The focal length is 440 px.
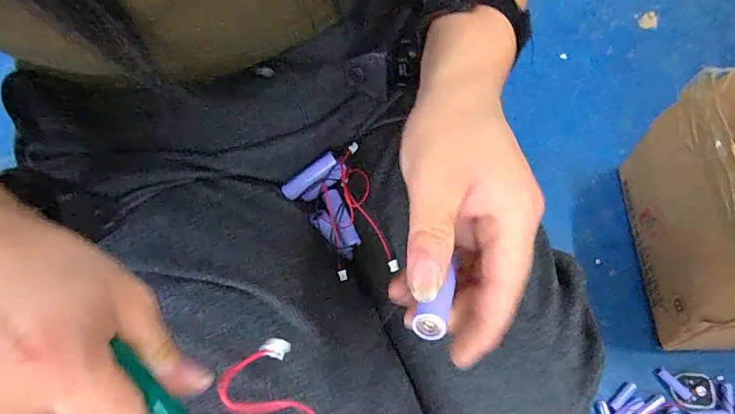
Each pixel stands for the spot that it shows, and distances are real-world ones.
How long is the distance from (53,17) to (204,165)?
5.10 inches

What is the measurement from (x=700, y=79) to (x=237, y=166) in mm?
612

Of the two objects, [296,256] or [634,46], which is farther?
[634,46]

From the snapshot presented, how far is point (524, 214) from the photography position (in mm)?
175

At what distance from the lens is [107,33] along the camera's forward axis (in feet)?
0.666

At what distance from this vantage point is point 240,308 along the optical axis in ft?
0.885

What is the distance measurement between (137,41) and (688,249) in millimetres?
660

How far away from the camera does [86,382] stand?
16.1cm

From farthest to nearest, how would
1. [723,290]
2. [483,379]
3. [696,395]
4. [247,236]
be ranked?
[696,395] → [723,290] → [247,236] → [483,379]

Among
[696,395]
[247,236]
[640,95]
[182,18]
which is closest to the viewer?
[182,18]

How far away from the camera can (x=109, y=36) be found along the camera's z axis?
20.4 centimetres

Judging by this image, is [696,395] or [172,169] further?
[696,395]

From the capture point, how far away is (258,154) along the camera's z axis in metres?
0.322

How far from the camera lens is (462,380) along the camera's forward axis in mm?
256

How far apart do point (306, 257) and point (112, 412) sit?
0.160 metres

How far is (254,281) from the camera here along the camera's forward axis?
0.892ft

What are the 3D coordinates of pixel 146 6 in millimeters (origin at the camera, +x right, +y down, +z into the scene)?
(-94, -86, 205)

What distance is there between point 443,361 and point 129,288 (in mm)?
175

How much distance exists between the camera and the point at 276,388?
24.1 cm

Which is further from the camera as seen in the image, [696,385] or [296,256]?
[696,385]

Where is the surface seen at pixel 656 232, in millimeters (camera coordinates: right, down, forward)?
(448, 39, 640)

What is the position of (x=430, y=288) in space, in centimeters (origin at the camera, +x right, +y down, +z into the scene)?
(2.6, 3.4, 17.8)

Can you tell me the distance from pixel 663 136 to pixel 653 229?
0.143 metres
